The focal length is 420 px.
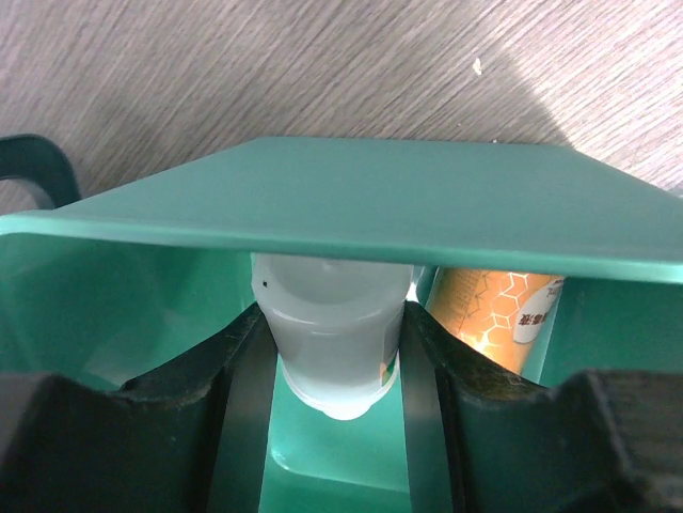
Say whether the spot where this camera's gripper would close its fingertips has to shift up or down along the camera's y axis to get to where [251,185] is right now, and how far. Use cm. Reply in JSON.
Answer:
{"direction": "up", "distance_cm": 3.2}

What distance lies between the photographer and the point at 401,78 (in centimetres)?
15.9

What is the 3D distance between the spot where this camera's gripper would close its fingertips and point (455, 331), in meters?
0.044

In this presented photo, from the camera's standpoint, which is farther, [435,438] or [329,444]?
[329,444]

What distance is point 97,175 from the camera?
0.200 metres

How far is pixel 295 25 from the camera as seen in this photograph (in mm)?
158

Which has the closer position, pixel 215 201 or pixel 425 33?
pixel 215 201

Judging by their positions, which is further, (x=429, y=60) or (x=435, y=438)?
(x=429, y=60)

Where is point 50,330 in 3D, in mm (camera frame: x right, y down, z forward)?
(-66, 17, 95)

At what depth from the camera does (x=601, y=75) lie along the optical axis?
0.147 metres

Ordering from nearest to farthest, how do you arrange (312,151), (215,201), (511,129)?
(215,201)
(312,151)
(511,129)

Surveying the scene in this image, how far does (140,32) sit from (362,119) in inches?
3.85

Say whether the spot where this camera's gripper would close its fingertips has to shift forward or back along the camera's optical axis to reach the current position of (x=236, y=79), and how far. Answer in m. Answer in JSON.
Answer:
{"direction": "forward", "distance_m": 0.021}

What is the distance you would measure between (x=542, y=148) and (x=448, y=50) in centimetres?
4.9

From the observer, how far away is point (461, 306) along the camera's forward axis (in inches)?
5.81

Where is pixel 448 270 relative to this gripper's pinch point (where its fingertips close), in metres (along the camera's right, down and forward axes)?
(0.042, -0.012, 0.005)

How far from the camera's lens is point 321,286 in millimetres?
111

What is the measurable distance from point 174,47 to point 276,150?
0.247 feet

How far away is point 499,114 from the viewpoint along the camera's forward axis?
158 millimetres

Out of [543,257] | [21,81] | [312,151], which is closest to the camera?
[543,257]

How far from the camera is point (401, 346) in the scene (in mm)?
127

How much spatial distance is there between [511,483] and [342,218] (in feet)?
0.147

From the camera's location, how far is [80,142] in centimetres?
19.5

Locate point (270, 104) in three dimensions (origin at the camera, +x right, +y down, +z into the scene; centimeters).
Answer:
(-2.9, -6.3, 17.2)

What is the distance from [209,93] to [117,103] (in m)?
0.045

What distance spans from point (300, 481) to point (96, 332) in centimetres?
19.0

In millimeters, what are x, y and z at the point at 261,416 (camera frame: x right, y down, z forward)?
(-22, 44, 115)
